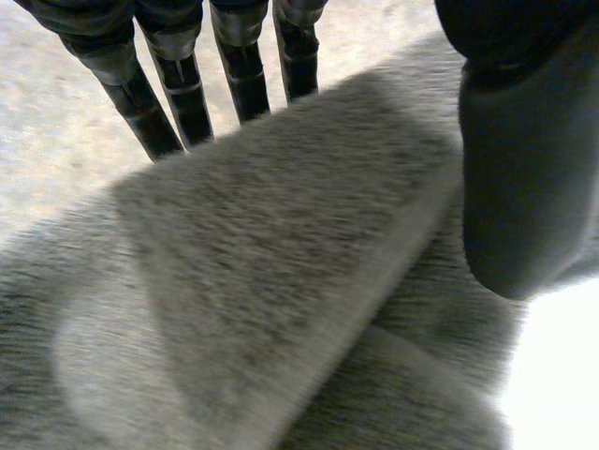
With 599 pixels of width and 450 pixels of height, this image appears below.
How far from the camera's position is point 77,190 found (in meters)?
0.555

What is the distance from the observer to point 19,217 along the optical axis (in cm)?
53.1

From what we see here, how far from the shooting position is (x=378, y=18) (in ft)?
2.284

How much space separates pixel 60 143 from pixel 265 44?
356 millimetres

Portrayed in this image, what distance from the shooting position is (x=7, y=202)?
521 mm

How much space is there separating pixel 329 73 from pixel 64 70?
428 mm

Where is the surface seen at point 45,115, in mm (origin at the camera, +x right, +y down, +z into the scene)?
(-360, -159, 514)

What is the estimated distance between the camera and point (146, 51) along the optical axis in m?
0.547

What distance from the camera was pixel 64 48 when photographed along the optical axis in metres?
0.506

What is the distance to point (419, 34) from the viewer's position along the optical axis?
29.30 inches

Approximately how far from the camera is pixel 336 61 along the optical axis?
682 mm

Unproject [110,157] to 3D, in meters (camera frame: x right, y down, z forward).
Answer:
(-0.292, -0.108, 0.563)

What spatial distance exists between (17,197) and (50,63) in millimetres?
195

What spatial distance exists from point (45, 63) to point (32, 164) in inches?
5.56

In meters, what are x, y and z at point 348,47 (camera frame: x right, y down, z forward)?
(0.090, -0.338, 0.685)

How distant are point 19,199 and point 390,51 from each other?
2.266ft

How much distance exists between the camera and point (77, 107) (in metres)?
0.528
